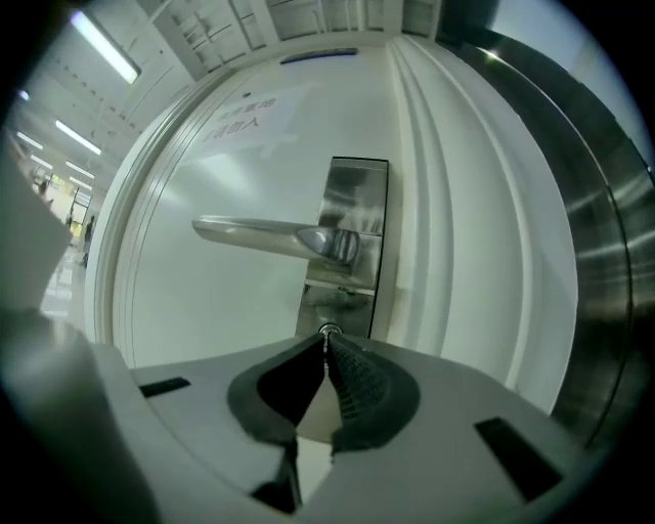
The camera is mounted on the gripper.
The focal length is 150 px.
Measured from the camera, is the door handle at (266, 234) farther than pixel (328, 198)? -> Nope
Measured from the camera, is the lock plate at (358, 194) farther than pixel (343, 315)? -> Yep
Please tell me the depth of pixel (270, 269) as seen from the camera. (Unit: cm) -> 15.9
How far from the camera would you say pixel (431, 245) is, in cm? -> 10.6
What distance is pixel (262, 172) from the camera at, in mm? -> 193
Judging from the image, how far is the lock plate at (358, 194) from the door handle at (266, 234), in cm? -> 10.6
